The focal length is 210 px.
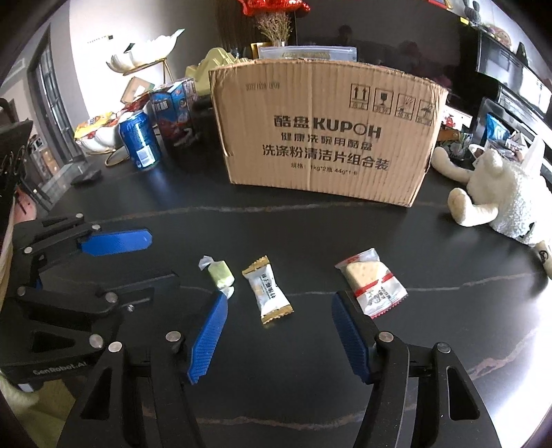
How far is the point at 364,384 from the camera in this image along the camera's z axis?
4.80 inches

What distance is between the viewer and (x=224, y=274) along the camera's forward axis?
7.09 inches

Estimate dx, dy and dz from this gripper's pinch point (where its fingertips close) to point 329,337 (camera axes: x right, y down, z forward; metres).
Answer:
(0.038, 0.042, 0.021)

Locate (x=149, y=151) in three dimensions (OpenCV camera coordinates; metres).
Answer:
(-0.240, -0.161, 0.318)

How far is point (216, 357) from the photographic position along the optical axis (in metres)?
0.144

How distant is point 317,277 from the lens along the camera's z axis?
0.605 feet

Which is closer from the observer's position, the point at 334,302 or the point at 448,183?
the point at 334,302

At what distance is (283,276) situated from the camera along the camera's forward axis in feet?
0.614

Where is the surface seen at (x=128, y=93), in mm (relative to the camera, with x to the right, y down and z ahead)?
(-1553, -1480, 1378)

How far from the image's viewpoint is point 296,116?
178 mm

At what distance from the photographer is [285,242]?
0.211m

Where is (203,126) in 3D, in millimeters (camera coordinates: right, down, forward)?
(-142, -207, 341)

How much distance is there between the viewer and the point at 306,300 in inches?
6.76

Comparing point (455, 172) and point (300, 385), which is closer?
point (300, 385)

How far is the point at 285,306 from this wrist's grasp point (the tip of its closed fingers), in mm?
37

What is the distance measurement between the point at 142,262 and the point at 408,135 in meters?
0.310

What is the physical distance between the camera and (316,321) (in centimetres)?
15.9

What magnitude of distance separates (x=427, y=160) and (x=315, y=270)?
0.534 ft

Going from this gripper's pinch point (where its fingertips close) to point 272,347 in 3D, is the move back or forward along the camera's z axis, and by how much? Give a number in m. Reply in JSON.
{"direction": "forward", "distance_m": 0.019}

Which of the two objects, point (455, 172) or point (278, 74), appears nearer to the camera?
point (278, 74)

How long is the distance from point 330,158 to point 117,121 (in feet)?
1.417

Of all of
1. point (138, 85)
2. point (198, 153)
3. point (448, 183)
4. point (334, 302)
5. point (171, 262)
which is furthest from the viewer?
point (138, 85)

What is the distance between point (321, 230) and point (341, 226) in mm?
23

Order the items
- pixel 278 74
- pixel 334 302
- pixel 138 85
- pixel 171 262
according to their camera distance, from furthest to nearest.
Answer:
pixel 138 85 > pixel 171 262 > pixel 278 74 > pixel 334 302

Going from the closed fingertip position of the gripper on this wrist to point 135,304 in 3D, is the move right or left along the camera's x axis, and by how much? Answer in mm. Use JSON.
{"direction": "left", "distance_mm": 79}

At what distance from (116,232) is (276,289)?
13.5cm

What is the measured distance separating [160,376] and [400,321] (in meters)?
0.175
